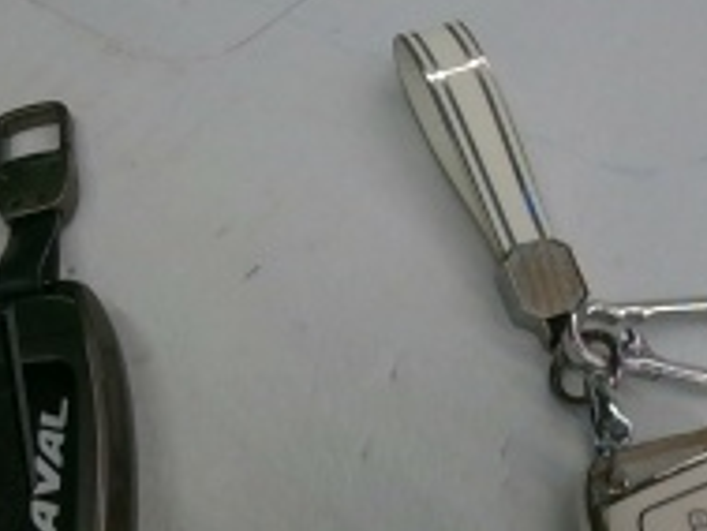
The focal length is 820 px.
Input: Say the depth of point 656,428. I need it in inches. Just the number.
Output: 6.5
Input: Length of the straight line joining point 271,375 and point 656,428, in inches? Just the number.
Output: 3.2
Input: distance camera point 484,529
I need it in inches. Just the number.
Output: 6.1
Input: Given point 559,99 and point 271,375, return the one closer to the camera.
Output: point 271,375
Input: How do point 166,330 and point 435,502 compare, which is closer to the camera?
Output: point 435,502
